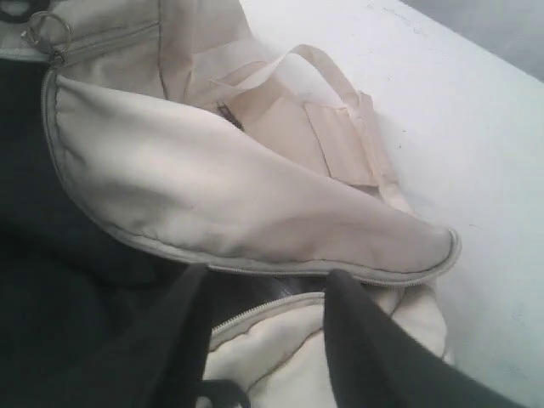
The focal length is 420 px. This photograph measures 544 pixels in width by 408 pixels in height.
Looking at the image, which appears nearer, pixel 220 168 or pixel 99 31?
pixel 220 168

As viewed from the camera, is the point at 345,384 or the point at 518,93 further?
the point at 518,93

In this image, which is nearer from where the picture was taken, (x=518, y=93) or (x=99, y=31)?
(x=99, y=31)

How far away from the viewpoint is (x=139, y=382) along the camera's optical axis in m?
0.064

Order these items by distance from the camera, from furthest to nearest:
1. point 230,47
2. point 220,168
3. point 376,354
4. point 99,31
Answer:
point 230,47 → point 99,31 → point 220,168 → point 376,354

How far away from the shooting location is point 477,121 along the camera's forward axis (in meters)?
0.491

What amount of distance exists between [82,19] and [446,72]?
1.356ft

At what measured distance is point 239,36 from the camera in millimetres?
466

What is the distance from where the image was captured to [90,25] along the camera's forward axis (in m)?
0.354

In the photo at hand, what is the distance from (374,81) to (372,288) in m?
0.294

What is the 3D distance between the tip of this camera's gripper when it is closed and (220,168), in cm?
16.7

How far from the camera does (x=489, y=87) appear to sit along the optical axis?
20.53 inches

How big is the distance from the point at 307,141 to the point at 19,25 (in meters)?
0.261

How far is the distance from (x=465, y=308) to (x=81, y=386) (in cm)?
38.8

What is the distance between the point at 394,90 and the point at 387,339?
0.460 metres

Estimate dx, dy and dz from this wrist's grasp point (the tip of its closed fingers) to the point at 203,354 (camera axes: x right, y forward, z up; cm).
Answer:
(-1.7, -1.2, -1.1)

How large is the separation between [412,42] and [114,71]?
37.6cm

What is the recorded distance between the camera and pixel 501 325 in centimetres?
37.8

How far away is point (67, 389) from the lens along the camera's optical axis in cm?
6.1

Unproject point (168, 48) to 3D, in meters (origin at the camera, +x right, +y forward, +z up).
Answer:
(-0.096, 0.393, 0.129)

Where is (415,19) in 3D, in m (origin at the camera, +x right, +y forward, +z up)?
(0.195, 0.571, 0.226)

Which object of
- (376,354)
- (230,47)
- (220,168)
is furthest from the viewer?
(230,47)

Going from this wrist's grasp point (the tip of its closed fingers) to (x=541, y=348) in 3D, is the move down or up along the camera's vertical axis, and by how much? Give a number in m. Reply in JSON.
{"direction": "down", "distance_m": 0.111}

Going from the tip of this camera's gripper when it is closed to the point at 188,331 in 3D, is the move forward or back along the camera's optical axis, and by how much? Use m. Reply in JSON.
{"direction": "back", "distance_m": 0.032}

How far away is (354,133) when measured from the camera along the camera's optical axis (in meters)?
0.452

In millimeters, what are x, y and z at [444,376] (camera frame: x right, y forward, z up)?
(29, 70, -32)

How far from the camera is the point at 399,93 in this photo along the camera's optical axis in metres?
0.499
